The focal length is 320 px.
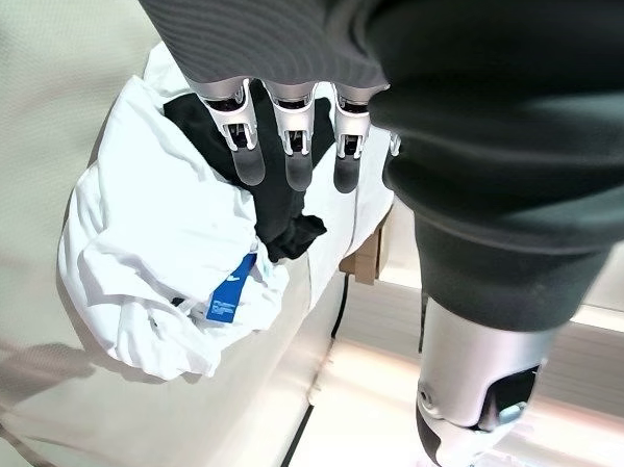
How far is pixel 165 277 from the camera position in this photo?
338mm

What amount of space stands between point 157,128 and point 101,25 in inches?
3.46

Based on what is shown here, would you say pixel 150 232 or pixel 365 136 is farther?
pixel 150 232

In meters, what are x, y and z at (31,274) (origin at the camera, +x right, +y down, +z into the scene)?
(-0.247, 0.036, 0.287)

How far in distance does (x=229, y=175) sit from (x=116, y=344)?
21.6cm

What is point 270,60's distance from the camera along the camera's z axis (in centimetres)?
7.7

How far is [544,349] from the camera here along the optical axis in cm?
5.9

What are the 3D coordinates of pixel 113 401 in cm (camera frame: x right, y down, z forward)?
(-24.0, 20.4, 38.2)

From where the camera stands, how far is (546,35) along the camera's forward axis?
0.041m

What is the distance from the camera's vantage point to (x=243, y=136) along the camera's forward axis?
146mm

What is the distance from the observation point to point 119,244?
0.323m

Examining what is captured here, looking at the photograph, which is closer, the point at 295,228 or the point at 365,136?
the point at 365,136

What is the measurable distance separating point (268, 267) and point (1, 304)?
0.988 ft

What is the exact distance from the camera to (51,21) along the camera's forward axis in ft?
0.819

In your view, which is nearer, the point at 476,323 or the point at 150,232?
the point at 476,323

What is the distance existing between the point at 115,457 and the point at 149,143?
419mm

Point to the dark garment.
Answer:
[289, 209]

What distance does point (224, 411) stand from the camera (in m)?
0.565
